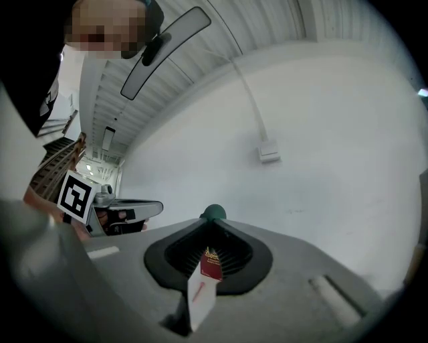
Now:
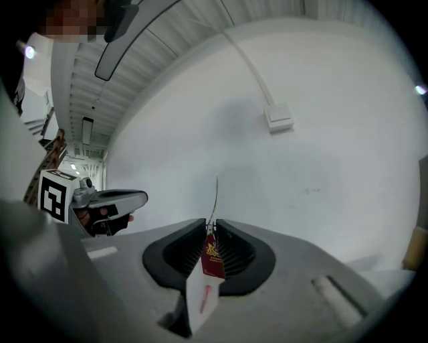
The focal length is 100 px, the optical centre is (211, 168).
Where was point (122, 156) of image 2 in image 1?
[139, 167]
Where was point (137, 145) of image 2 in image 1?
[154, 159]
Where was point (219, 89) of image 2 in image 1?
[225, 122]
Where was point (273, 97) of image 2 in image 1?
[267, 132]
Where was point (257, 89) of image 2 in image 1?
[255, 125]
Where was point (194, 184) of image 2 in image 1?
[201, 199]
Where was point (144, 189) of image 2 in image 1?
[158, 199]
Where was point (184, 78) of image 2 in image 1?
[198, 106]
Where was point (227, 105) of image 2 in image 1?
[231, 138]
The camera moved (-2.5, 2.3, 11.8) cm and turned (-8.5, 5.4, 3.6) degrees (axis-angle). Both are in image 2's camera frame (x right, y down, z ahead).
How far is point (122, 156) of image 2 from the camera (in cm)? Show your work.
In image 1: (139, 167)
Lens distortion: too large to triangulate
Depth ≈ 102.6 cm
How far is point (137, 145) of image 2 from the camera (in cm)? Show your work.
In image 1: (154, 159)
Lens distortion: too large to triangulate
Depth ≈ 79.9 cm
